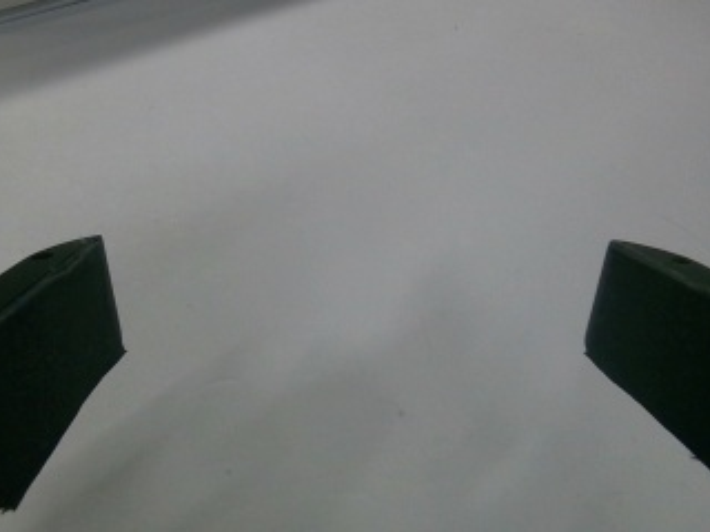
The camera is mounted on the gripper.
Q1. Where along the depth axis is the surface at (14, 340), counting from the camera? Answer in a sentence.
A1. The z-distance from the camera to the surface at (14, 340) is 6.1 centimetres.

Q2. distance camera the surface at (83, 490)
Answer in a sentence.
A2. The estimated depth of the surface at (83, 490) from the camera is 10.4 centimetres.

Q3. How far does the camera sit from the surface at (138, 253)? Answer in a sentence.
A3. The surface at (138, 253) lies at roughly 14.0 centimetres from the camera.

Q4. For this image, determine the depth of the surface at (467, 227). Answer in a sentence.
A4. From the viewpoint of this photo, the surface at (467, 227) is 16.9 centimetres away.

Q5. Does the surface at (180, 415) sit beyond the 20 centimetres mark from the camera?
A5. no

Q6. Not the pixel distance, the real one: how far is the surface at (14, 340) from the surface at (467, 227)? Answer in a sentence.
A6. The real-world distance between the surface at (14, 340) and the surface at (467, 227) is approximately 13.9 centimetres.

